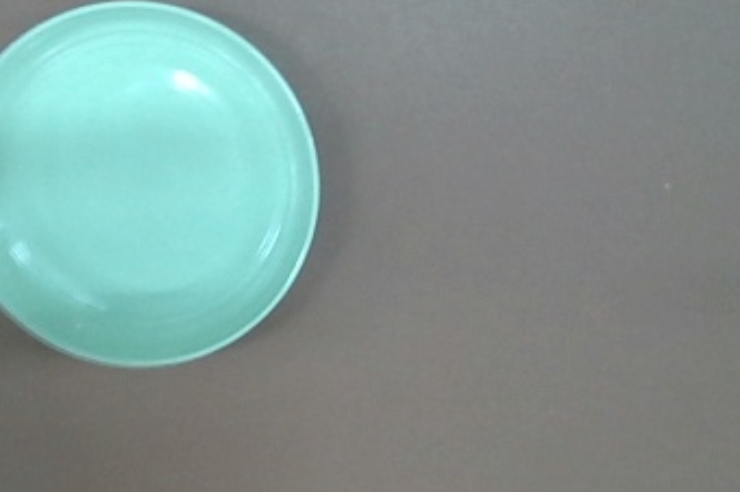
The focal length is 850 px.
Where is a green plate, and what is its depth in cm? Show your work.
Position in the image: (136, 181)
Edges: (134, 3), (134, 364)
Span in pixels = 364 - 3 = 361 px
Actual span: about 19.9 cm
Distance from the camera = focal length * actual span / span in pixels = 850 * 19.9 / 361 = 46.9 cm
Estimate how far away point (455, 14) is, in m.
0.45
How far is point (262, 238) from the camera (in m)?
0.48
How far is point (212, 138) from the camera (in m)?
0.47
